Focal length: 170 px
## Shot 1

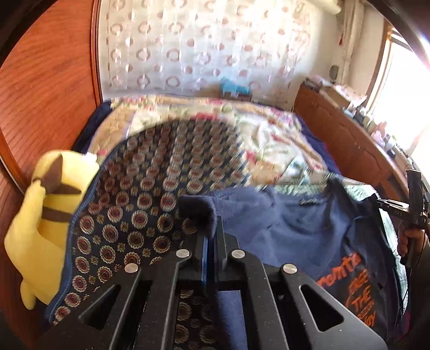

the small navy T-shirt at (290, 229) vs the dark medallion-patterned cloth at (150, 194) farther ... The small navy T-shirt
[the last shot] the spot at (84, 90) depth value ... 55 cm
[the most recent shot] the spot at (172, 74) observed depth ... 142 cm
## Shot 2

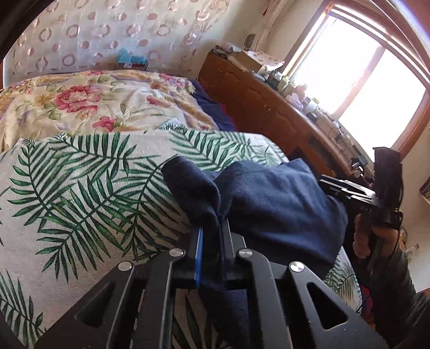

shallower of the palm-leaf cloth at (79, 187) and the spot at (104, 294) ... The spot at (104, 294)
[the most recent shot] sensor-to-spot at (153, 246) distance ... 12 cm
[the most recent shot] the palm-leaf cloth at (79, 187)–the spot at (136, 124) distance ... 51 cm
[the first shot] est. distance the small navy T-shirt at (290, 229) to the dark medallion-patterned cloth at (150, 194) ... 19 cm
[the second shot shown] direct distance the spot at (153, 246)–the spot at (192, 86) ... 114 cm
